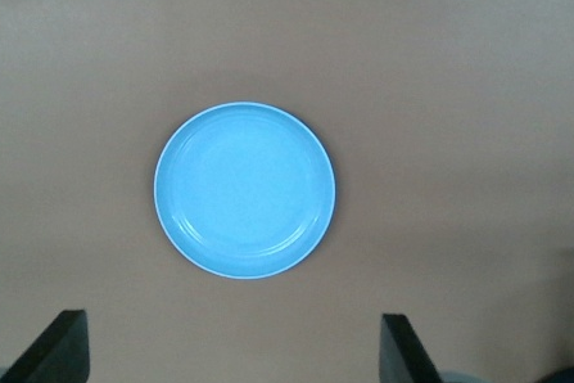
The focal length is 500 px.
Looking down the gripper's axis, the fingertips are behind the blue plate at (244,178) by 0.401 meters.
